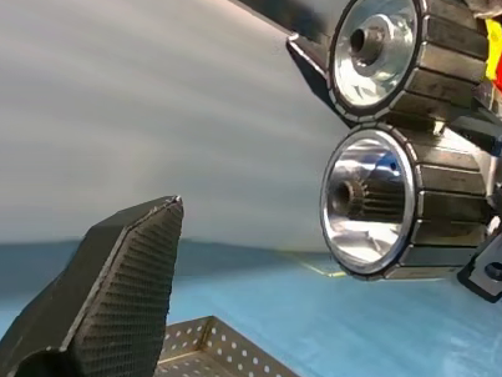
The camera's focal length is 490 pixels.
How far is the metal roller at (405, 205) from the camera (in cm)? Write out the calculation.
Actual size ≈ 4.1 cm
Endpoints: (405, 130), (405, 277)
Apparent size = 277 - 130 = 147 px
Distance from the camera = focal length * actual size / apparent size = 490 * 4.1 / 147 = 13.7 cm
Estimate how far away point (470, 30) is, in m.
0.12
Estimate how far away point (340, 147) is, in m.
0.13
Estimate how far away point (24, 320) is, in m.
0.06
